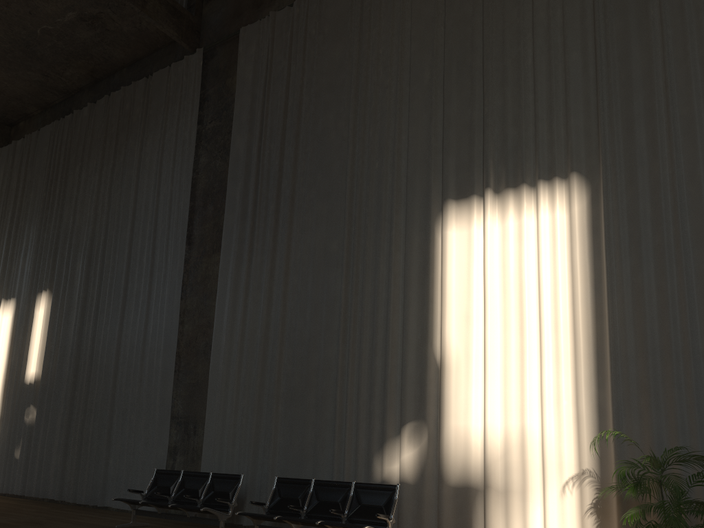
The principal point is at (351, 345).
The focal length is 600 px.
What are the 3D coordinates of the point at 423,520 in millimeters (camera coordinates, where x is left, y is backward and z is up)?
(-863, -7259, -2095)

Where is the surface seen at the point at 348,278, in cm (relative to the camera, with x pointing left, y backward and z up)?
(4, -860, 95)

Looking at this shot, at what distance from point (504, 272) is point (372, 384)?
223 cm

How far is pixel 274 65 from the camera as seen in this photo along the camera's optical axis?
33.7 feet

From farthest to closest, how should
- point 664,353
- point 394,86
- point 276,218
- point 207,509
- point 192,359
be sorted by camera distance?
point 192,359, point 276,218, point 394,86, point 207,509, point 664,353

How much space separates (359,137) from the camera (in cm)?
889

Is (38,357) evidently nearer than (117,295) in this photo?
No

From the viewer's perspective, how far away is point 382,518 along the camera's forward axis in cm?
641

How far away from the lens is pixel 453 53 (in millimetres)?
8226

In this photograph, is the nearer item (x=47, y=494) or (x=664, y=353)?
(x=664, y=353)

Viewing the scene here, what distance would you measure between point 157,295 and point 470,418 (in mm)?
6486

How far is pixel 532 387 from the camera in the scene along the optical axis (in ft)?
22.5

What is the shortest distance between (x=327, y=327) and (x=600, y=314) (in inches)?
145

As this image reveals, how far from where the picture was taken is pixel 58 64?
1330 centimetres

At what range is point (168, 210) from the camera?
11.2 m

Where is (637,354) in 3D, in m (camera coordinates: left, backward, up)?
(-2.97, -6.29, -0.09)

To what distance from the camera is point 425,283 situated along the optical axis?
7.84m

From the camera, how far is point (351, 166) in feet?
29.1

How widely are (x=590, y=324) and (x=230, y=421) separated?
5396 millimetres

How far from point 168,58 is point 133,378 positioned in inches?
263

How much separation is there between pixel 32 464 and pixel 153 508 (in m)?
3.90

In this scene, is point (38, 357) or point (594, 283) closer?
point (594, 283)

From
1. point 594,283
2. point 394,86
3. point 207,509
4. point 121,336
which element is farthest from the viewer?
point 121,336
